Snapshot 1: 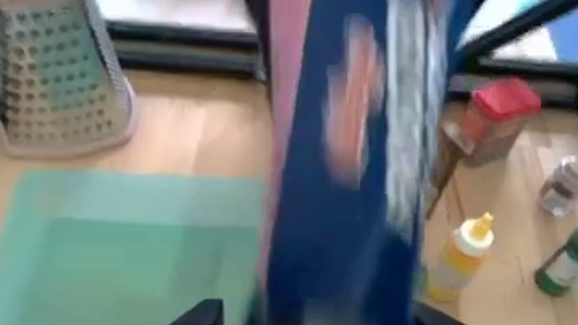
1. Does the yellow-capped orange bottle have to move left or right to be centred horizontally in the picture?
left
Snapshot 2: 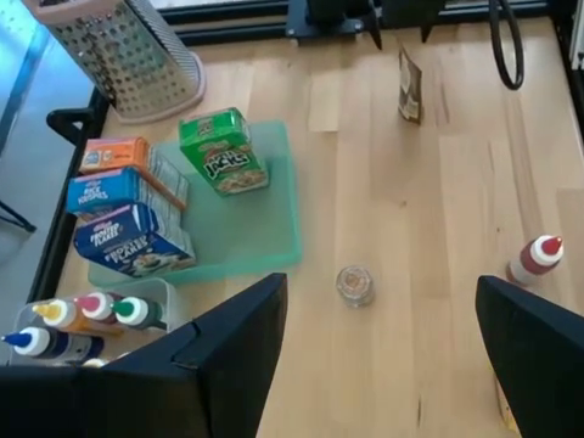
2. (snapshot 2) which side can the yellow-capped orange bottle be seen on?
left
